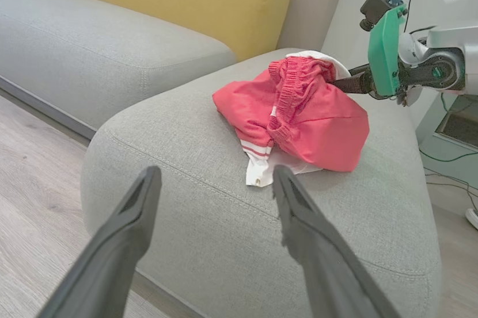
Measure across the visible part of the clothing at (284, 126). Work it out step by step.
Real size ~ 15.7 cm
Edge pixels: (241, 144), (352, 100)
Size in the image = sqrt((352 - 241)**2 + (144 - 100)**2) = 119 px
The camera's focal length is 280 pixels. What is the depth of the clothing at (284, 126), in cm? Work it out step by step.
Distance from the camera = focal length * real size / size in the image = 280 * 15.7 / 119 = 36.9 cm
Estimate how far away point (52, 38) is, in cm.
82.6
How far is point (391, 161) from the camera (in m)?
0.477
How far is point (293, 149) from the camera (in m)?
0.358
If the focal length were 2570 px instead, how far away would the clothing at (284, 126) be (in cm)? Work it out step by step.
Distance from the camera = focal length * real size / size in the image = 2570 * 15.7 / 119 = 339.1 cm
